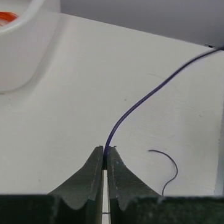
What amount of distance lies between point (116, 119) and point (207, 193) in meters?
0.193

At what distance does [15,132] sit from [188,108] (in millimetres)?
322

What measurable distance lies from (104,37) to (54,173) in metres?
0.358

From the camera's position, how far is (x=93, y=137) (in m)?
0.417

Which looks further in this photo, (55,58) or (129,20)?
(129,20)

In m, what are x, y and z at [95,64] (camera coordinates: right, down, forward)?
(-0.040, -0.100, 0.530)

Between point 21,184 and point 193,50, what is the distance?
466mm

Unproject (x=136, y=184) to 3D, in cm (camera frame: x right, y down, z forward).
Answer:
(0.8, 2.6, 8.7)

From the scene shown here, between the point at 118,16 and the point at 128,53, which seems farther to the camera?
the point at 118,16

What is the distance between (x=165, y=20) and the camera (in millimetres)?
649

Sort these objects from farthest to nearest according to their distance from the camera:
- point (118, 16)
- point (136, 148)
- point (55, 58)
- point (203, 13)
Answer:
point (118, 16) → point (203, 13) → point (55, 58) → point (136, 148)

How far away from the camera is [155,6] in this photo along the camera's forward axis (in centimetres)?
63.2

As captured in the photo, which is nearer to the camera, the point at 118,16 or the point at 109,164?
the point at 109,164

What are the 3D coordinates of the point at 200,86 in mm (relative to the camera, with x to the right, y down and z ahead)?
(178, -52, 507)

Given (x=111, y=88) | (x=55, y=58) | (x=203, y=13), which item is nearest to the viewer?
(x=111, y=88)

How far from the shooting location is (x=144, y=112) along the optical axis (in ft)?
1.495

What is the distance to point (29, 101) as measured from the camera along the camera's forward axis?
461 millimetres

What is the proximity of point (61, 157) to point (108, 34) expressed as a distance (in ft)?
1.124

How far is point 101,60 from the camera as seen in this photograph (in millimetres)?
539

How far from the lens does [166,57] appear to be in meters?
0.558

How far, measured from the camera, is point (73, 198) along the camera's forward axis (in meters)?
0.072

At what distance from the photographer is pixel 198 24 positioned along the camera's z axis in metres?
0.631

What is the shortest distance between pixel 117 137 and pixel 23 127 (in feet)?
0.544
